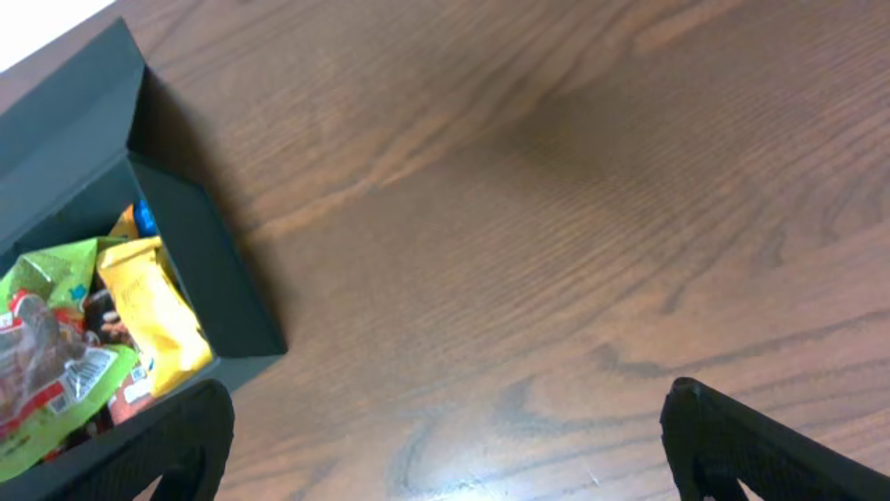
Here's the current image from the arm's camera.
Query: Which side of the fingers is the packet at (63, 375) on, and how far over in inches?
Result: 10.2 to the left
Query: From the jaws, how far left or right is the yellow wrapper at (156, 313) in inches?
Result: 7.8 to the left
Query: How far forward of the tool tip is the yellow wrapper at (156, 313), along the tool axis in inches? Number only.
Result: 7.4
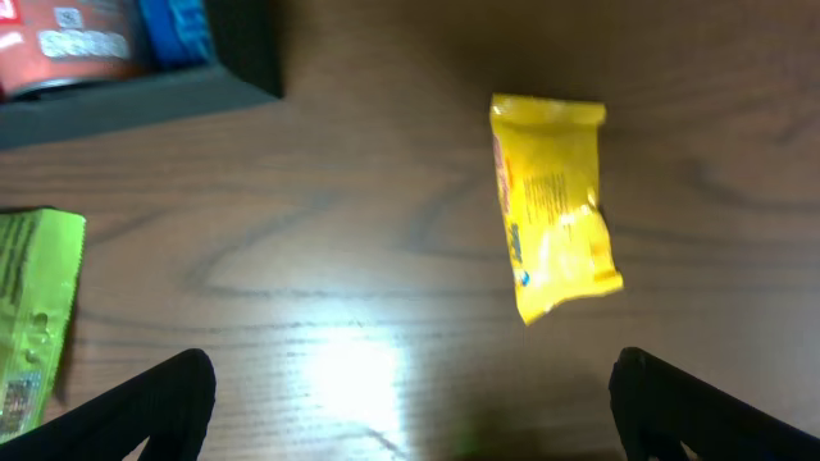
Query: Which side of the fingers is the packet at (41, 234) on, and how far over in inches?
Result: 8.7 to the left
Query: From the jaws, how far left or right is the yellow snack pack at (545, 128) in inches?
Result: 3.0 to the right
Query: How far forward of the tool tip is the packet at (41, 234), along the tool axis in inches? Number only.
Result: 5.9
